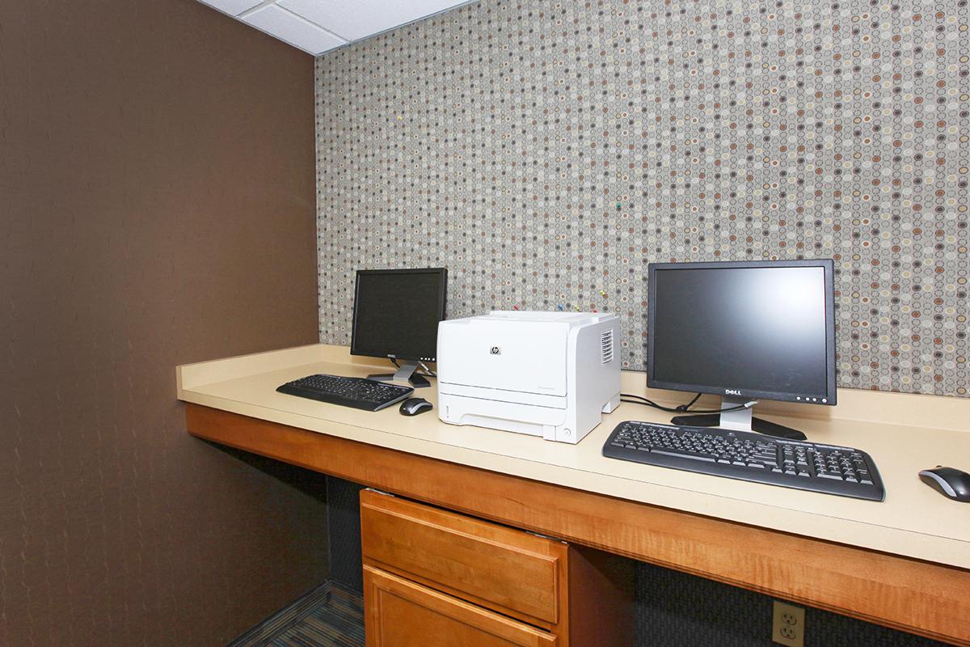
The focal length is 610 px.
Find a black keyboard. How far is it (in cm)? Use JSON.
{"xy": [748, 458], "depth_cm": 101.3}
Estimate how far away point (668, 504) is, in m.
0.97
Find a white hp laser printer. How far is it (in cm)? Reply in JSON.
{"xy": [529, 371], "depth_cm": 117.8}
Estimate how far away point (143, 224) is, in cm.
155.9
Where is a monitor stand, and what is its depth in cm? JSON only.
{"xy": [739, 421], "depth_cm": 123.0}
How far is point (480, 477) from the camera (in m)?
1.15
